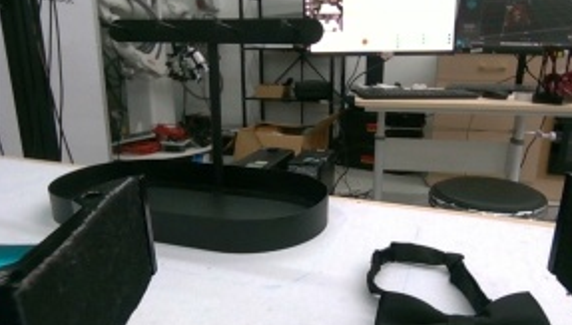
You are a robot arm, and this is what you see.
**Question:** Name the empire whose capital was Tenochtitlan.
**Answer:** The Aztec Empire

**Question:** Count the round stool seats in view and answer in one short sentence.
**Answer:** There is one round stool seat in view.

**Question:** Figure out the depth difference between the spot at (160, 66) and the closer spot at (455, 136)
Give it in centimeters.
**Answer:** 45 cm

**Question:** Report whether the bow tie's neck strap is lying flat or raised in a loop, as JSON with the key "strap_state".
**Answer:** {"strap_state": "raised in a loop"}

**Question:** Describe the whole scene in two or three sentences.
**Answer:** A white table in a cluttered workspace holds a black stand with an oval tray base and a black bow tie. Behind it are a desk with a keyboard and lit screens, a round dark stool, and shelving with boxes and equipment. Parts of the gripper show at the left and right edges.

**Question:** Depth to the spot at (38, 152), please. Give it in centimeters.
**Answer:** 144 cm

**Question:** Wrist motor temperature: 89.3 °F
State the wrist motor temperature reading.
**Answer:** 89.3 °F

